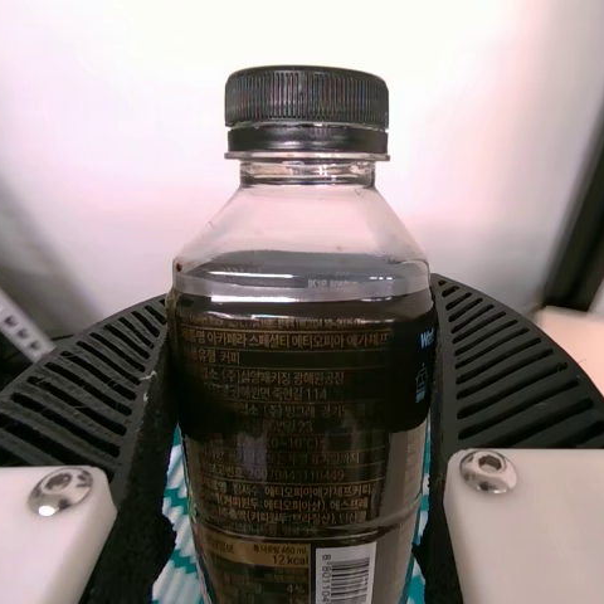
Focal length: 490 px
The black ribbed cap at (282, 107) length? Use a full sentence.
In the real world, the longest dimension of the black ribbed cap at (282, 107) is about 0.04 meters.

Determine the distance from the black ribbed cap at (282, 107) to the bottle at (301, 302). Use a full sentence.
From the black ribbed cap at (282, 107) to the bottle at (301, 302) it is 0.04 meters.

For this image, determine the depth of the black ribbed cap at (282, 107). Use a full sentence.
The distance from the camera to the black ribbed cap at (282, 107) is 0.10 meters.

